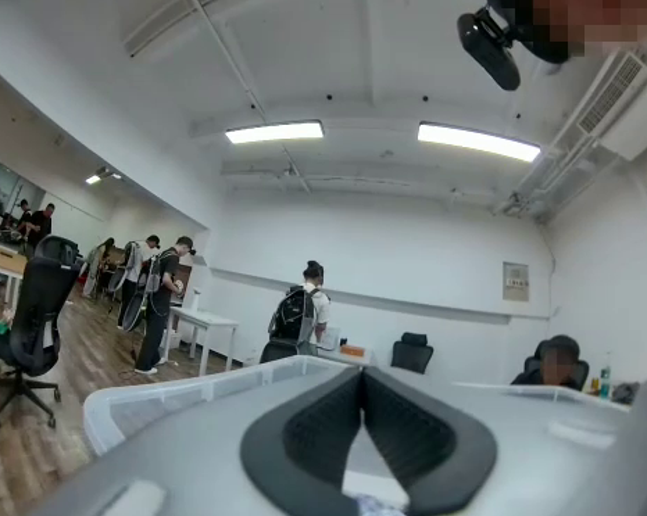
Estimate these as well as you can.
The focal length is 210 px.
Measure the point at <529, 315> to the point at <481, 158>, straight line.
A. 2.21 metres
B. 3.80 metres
A
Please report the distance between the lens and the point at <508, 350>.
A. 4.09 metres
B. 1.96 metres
B
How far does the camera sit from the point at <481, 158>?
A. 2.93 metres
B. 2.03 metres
B
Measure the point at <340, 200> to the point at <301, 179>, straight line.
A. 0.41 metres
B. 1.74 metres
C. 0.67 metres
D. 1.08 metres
C
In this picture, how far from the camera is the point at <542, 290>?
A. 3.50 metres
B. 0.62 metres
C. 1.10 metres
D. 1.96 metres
D
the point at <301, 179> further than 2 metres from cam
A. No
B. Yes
B
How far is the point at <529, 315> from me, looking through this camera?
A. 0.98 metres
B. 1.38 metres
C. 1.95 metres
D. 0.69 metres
C
